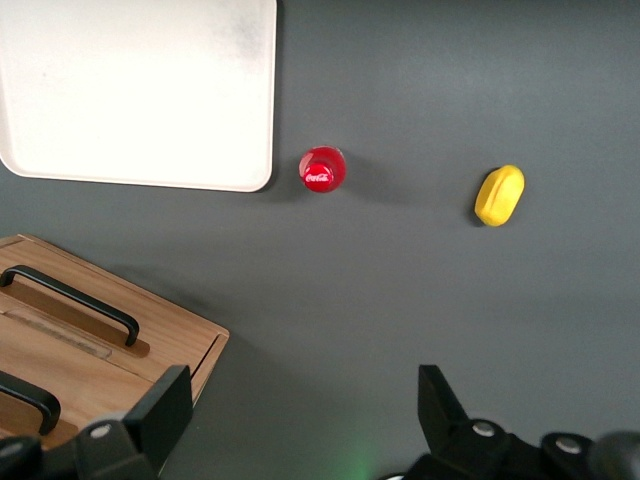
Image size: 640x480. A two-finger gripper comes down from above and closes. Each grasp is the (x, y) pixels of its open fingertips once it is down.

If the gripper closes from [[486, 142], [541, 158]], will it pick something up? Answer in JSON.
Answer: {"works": false, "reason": "misses"}

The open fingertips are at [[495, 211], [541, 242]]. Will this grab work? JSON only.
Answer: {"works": false, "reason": "finger_hits_object"}

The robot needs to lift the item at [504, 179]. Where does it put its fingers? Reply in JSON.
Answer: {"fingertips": [[477, 223], [511, 162]]}

